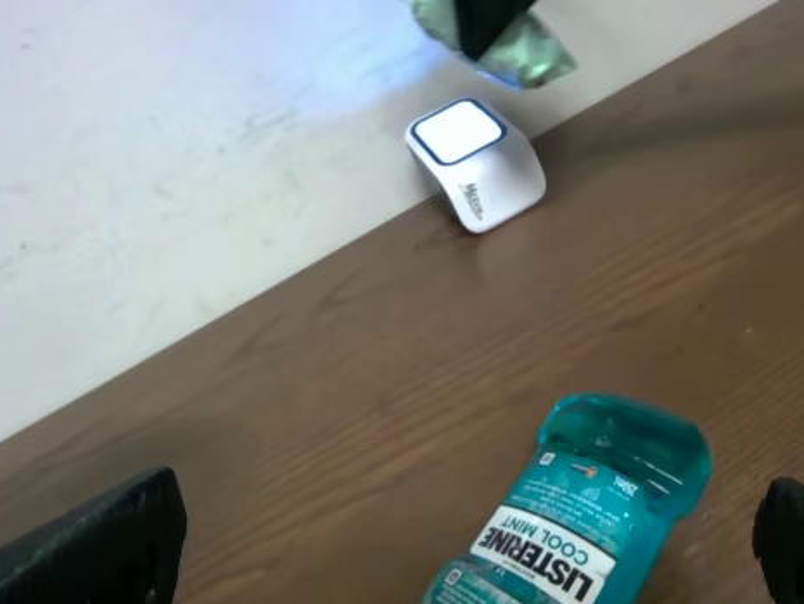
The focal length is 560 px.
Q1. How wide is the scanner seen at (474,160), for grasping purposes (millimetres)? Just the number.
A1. 86

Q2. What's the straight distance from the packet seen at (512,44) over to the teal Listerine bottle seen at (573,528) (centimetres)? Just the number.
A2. 28.9

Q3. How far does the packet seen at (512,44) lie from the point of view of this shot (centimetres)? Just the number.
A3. 35.5

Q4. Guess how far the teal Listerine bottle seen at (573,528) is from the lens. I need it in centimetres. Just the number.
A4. 21.8

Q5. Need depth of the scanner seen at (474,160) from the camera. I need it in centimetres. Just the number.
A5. 48.9

